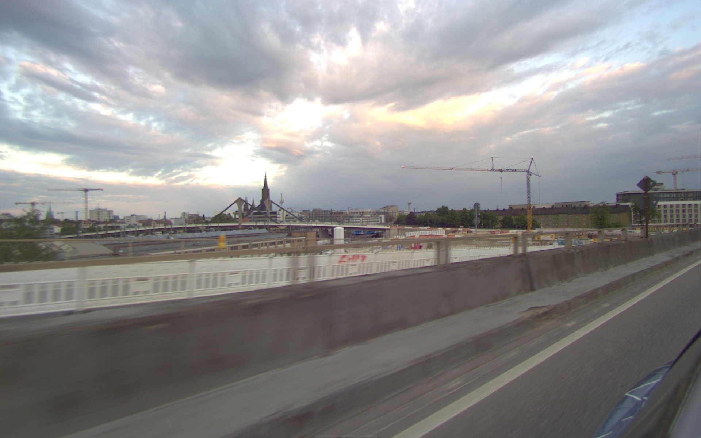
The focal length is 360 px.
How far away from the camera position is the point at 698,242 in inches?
684

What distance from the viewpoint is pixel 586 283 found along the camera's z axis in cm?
697

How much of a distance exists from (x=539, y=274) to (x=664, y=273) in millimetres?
5525

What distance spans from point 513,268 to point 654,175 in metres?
10.2

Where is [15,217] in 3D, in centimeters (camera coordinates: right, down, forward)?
(-4071, 30, 4465)

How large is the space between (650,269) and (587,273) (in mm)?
2409

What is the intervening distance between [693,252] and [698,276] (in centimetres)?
629

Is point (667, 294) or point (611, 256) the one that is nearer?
point (667, 294)

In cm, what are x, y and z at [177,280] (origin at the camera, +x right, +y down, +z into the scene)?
(-398, 150, 860)

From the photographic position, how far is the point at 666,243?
13.4 metres

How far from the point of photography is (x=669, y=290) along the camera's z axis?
7.24 meters

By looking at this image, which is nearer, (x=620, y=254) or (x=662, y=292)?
(x=662, y=292)

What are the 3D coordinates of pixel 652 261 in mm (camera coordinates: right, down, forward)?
(8734, 1271, 10322)

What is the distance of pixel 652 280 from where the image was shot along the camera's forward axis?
27.6 feet

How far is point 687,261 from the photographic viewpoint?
1177 cm

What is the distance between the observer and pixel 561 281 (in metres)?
7.12

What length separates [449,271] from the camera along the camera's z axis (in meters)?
15.8

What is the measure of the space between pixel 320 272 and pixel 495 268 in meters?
6.69

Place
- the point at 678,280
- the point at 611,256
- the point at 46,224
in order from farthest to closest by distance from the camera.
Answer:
the point at 46,224
the point at 611,256
the point at 678,280

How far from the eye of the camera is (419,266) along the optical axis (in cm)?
1495

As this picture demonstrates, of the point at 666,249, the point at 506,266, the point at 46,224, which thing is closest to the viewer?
the point at 506,266

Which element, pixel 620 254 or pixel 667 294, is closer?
pixel 667 294

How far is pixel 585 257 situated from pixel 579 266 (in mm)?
503
